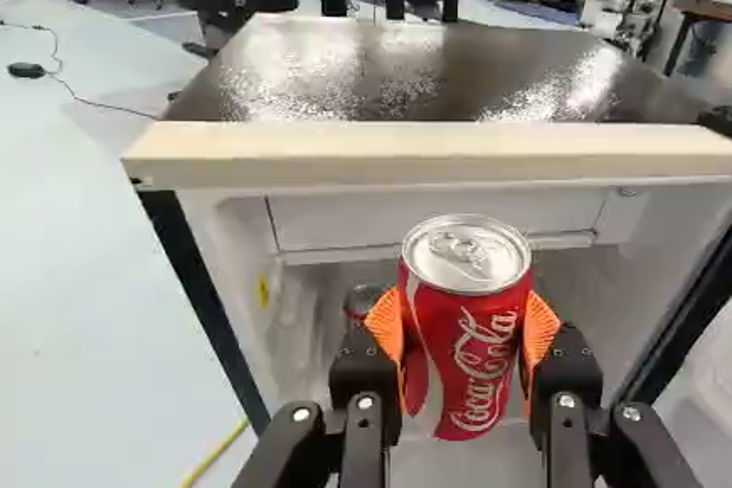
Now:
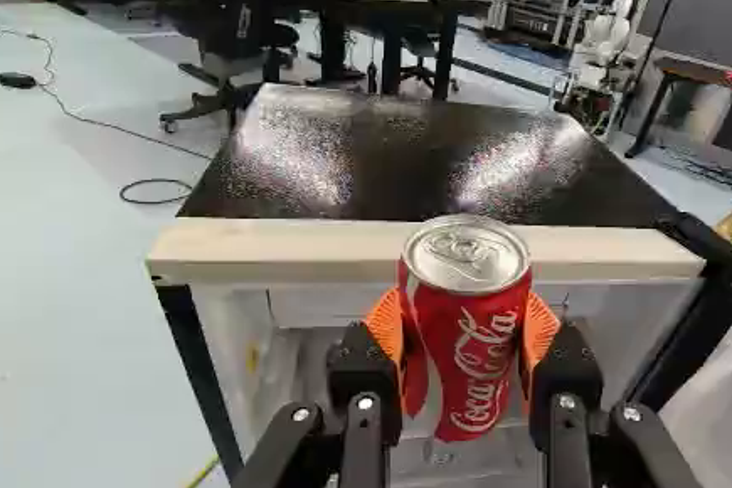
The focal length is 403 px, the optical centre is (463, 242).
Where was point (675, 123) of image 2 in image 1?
[696, 70]
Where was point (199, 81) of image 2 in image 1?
[203, 58]
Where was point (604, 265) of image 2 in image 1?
[645, 158]
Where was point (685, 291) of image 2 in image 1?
out of view
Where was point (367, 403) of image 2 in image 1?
on the gripper
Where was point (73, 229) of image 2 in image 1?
[92, 210]
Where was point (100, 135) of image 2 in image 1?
[111, 118]
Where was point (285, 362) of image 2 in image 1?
[302, 307]
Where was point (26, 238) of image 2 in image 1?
[48, 220]
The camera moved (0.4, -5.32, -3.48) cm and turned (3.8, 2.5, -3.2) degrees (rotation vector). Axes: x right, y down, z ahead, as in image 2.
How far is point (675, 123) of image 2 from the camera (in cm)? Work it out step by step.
In image 1: (696, 70)
Lens distortion: small
Corrected for the turn = (696, 70) rotated by (-3.8, -2.5, 3.2) degrees = (676, 116)
Shift in y = 116 - 123 = -7 px, too small to triangulate
Estimated depth ≈ 317.4 cm
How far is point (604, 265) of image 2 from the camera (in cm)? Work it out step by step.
In image 1: (645, 158)
Lens distortion: small
Corrected for the turn = (645, 158) rotated by (-3.8, -2.5, 3.2) degrees = (626, 196)
Shift in y = 196 - 265 = -69 px
Pixels from centre = 196 - 242 = -46 px
Depth = (focal length * move down - pixels from centre * move ahead) / shift = (403 * (-5.32) - (-46) * (-3.48)) / (-69) = (-2143.96 - 160.08) / (-69) = -2304.04 / (-69) = 33.4 cm
